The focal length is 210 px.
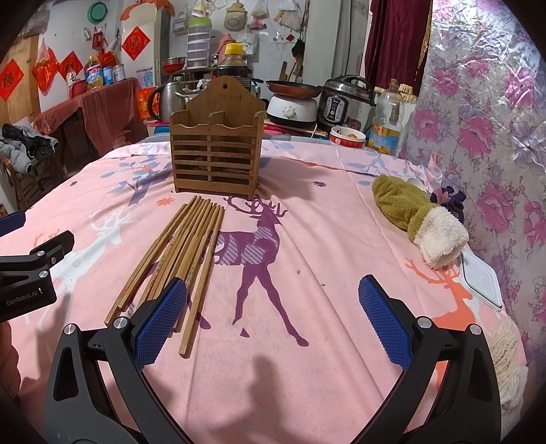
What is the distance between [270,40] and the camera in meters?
1.668

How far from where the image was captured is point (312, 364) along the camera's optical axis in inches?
5.41

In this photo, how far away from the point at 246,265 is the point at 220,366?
11.2 centimetres

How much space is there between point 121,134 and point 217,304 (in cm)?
212.5

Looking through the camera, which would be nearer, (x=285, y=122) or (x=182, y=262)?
(x=182, y=262)

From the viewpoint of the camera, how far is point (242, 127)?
0.915ft

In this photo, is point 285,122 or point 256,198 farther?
point 285,122

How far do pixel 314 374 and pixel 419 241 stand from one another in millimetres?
244

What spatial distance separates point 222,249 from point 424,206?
0.972ft

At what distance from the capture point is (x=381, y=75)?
0.724 metres

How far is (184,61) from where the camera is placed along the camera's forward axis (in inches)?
60.43

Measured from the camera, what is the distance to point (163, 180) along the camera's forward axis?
368 mm

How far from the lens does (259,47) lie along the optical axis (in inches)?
68.28

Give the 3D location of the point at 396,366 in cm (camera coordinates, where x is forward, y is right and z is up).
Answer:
(12.7, 10.9, -13.2)

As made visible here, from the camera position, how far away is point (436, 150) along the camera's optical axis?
459mm

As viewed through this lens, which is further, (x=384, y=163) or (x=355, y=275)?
(x=384, y=163)

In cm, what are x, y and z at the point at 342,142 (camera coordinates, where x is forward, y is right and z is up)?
(58.9, 21.0, 23.3)

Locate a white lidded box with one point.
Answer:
[481, 280]
